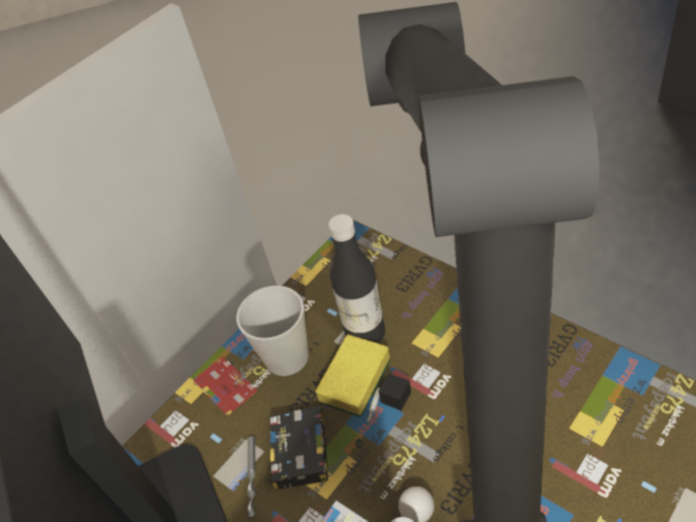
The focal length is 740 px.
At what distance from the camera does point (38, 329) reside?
823mm

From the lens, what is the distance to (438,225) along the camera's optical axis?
0.380 meters

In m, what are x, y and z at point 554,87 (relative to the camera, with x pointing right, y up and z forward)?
(0.105, 0.088, 0.370)

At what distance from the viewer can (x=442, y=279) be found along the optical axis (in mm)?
1132

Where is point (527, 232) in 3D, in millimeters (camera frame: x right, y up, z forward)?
(97, 15, 395)

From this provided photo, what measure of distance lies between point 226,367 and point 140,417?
501 millimetres

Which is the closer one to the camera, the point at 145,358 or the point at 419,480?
the point at 419,480

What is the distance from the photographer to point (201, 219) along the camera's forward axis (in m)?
1.404

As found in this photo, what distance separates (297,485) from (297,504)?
0.025 m

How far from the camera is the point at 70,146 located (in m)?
1.123

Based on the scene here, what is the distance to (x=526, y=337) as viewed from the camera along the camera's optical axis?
1.488 feet

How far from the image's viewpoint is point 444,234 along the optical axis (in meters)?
0.392

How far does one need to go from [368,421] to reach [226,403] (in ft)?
0.674

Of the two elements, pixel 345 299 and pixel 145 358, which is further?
pixel 145 358

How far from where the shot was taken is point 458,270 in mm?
446

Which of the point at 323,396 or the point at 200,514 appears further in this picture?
the point at 323,396

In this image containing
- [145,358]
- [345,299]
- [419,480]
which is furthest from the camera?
[145,358]

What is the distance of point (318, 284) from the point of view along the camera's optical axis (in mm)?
1163

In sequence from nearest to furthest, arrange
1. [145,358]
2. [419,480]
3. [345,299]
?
1. [419,480]
2. [345,299]
3. [145,358]

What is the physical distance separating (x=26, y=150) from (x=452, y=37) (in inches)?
28.32

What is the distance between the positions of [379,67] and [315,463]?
1.751 feet

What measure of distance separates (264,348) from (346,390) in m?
0.123

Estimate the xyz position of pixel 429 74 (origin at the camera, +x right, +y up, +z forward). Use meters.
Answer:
(0.053, 0.121, 0.477)
